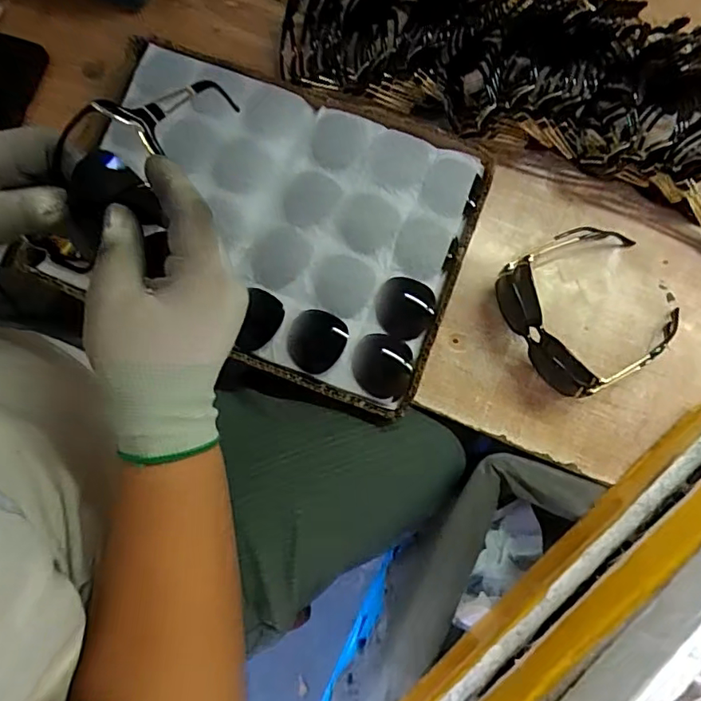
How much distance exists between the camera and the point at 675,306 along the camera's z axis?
1.859 ft

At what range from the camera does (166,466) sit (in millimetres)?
299

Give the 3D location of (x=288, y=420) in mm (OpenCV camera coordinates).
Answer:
(-59, 67, 520)

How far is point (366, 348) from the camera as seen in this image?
0.52 meters

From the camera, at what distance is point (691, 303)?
566mm

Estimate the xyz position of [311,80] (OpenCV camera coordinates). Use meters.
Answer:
(-0.041, -0.286, 0.576)

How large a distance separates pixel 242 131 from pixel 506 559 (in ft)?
1.68

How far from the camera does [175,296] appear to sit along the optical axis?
28.9 cm

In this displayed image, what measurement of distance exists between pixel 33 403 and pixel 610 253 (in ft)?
1.79

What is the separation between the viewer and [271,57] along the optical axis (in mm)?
603

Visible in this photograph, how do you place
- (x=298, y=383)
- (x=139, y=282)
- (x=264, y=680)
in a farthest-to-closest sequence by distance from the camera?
(x=264, y=680) > (x=298, y=383) > (x=139, y=282)

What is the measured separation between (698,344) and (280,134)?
1.564 ft

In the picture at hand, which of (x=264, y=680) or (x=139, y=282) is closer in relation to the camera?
(x=139, y=282)

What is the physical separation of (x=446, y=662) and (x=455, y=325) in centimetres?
30.8

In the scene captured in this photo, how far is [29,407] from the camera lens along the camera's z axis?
1.201 ft

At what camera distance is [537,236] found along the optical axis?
0.58 meters

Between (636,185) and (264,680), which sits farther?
(264,680)

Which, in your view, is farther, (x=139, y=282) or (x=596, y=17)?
(x=596, y=17)

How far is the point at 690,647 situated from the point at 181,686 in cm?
26.4

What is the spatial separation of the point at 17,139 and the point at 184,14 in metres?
0.39

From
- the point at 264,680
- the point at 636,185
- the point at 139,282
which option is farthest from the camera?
the point at 264,680

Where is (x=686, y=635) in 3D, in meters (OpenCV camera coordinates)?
(0.172, 0.146, 0.282)

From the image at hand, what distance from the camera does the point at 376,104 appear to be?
57.5 centimetres
